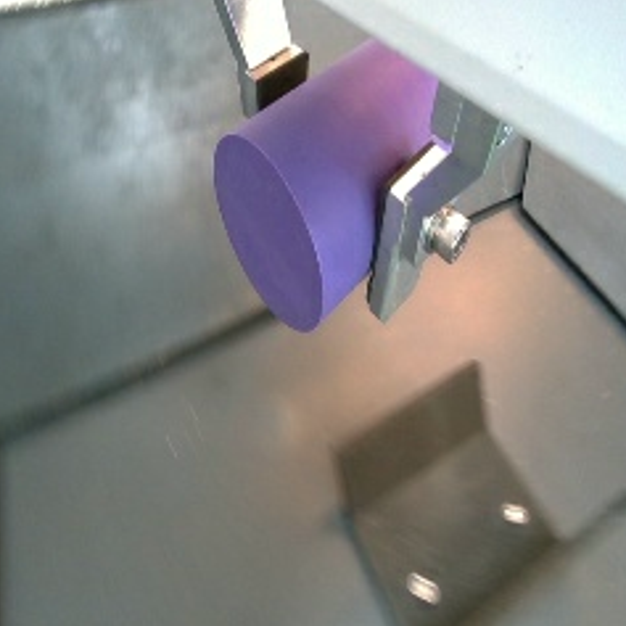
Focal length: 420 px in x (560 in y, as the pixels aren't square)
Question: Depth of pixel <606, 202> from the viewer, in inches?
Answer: I'd say 15.6 in.

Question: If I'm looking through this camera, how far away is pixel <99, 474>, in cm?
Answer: Looks like 27.6 cm.

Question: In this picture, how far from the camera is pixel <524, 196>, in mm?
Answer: It's 443 mm away.

